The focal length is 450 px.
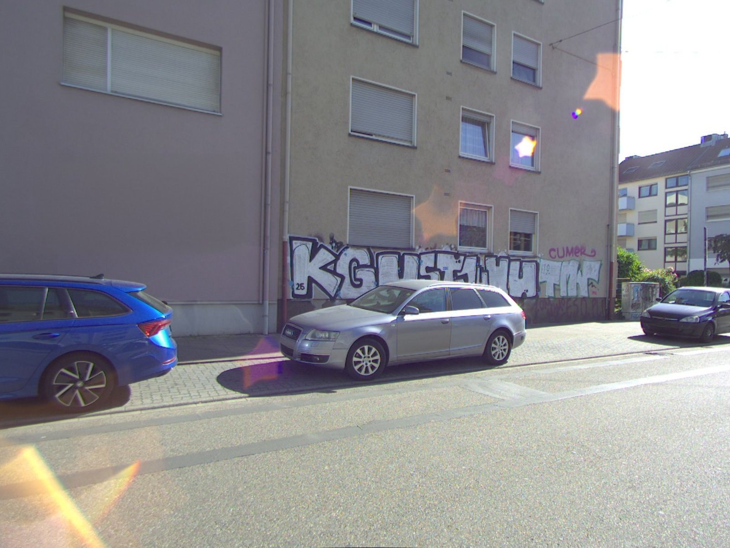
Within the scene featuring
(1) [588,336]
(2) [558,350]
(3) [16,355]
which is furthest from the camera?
(1) [588,336]

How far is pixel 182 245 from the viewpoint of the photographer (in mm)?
9654

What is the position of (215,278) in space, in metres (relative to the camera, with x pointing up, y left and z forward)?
(-0.10, 3.31, 10.00)

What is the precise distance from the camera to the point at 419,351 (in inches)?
290

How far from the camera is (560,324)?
14129 mm

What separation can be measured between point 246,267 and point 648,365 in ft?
27.5

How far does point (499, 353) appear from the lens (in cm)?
834

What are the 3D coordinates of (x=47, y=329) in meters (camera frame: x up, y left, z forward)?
(-0.58, 3.46, 4.95)

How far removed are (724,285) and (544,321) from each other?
3033cm

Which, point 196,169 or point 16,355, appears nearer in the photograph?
point 16,355

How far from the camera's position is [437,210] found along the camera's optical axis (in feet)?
42.9

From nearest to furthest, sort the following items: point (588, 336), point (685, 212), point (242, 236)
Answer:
1. point (242, 236)
2. point (588, 336)
3. point (685, 212)

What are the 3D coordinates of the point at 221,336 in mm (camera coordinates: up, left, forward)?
(-1287, 3098, 9703)

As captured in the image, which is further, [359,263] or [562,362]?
[359,263]

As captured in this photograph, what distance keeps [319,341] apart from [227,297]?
14.0ft

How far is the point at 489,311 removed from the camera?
26.9ft

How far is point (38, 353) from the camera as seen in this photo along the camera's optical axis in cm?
490

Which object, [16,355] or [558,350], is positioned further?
[558,350]

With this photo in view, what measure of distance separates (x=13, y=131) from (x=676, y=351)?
13993 millimetres

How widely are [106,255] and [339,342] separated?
546cm

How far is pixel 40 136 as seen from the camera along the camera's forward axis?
334 inches

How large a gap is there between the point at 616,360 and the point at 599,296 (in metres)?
9.37

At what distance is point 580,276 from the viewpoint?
16.4m
